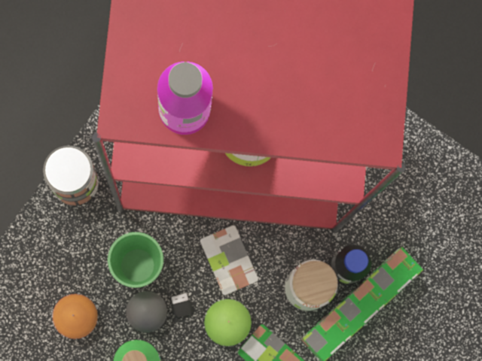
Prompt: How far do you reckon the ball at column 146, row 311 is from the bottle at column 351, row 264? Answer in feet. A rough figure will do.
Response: 1 foot.

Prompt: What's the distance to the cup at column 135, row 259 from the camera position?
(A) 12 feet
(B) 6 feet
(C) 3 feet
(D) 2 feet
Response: B

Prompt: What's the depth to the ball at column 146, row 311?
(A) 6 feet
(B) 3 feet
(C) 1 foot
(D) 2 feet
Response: A

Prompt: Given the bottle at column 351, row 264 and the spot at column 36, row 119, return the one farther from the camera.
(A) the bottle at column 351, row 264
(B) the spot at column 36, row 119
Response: B

